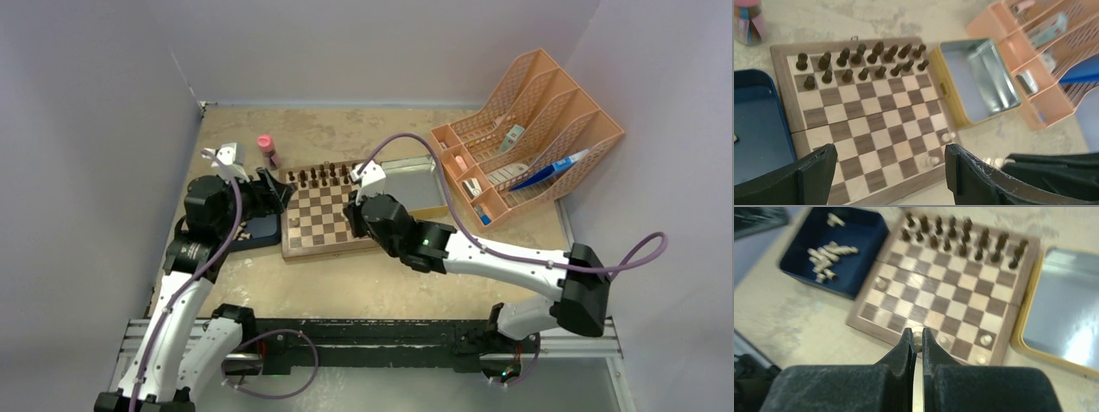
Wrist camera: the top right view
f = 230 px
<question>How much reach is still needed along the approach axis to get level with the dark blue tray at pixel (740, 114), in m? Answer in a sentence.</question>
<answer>The approach depth from the fingertips to the dark blue tray at pixel (740, 114) is about 0.134 m.</answer>
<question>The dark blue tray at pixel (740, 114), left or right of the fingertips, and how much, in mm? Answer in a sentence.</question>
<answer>The side-to-side move that centers the gripper on the dark blue tray at pixel (740, 114) is 228 mm to the left.</answer>
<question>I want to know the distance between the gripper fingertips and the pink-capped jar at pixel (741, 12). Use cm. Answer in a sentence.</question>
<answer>Measured at the fingertips, my distance to the pink-capped jar at pixel (741, 12) is 29.5 cm.</answer>
